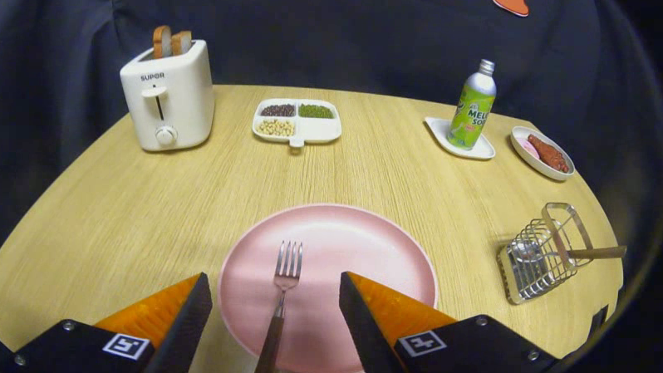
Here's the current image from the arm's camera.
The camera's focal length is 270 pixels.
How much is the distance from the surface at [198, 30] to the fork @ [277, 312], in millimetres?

825 mm.

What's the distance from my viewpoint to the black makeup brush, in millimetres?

The camera can't see the black makeup brush from here.

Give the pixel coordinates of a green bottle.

[473, 106]

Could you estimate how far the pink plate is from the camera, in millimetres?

285 mm.

